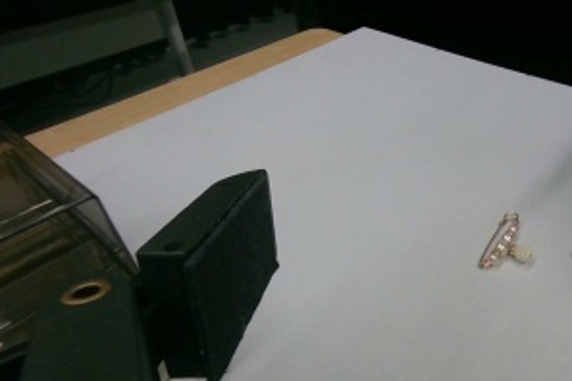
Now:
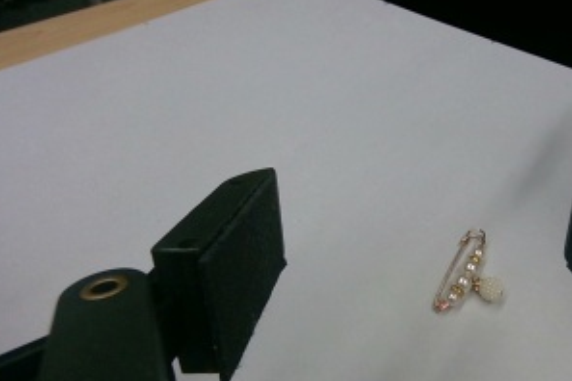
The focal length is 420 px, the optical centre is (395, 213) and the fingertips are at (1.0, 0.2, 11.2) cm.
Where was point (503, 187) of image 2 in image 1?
[533, 185]
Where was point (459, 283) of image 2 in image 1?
[498, 248]
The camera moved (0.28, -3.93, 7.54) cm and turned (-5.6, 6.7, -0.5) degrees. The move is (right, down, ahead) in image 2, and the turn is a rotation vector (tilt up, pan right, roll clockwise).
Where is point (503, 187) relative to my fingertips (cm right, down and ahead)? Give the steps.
Same point in image 1: (533, 185)
Lens distortion: small
With the camera's turn undone = (533, 185) rotated by (5.6, -6.7, 0.5) degrees = (482, 146)
Disparity in y = 146 - 187 = -41 px
Pixels from centre = 146 - 213 = -67 px
Depth = (focal length * move down - pixels from centre * move ahead) / disparity = (420 * (-3.93) - (-67) * 7.54) / (-41) = (-1650.6 - (-505.18)) / (-41) = -1145.42 / (-41) = 27.9 cm
Right of the camera = (x - centre x) * depth / focal length = (503 - 395) * 27.9 / 420 = 7.2 cm
Down from the camera = (y - centre y) * depth / focal length = (187 - 213) * 27.9 / 420 = -1.7 cm
From the fingertips = (right, down, depth) - fingertips = (7.2, -1.7, 27.9) - (1.0, 0.2, 11.2) = (6.2, -1.9, 16.7) cm
Would the fingertips close on that exact spot? no
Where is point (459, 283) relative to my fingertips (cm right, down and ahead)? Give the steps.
Same point in image 1: (498, 248)
Lens distortion: small
With the camera's turn undone = (498, 248) rotated by (5.6, -6.7, 0.5) degrees = (447, 207)
Disparity in y = 207 - 283 = -76 px
Pixels from centre = 207 - 213 = -6 px
Depth = (focal length * move down - pixels from centre * move ahead) / disparity = (420 * (-3.93) - (-6) * 7.54) / (-76) = (-1650.6 - (-45.24)) / (-76) = -1605.36 / (-76) = 21.1 cm
Right of the camera = (x - centre x) * depth / focal length = (459 - 395) * 21.1 / 420 = 3.2 cm
Down from the camera = (y - centre y) * depth / focal length = (283 - 213) * 21.1 / 420 = 3.5 cm
From the fingertips = (right, down, depth) - fingertips = (3.2, 3.5, 21.1) - (1.0, 0.2, 11.2) = (2.2, 3.3, 9.9) cm
Would the fingertips close on that exact spot? no
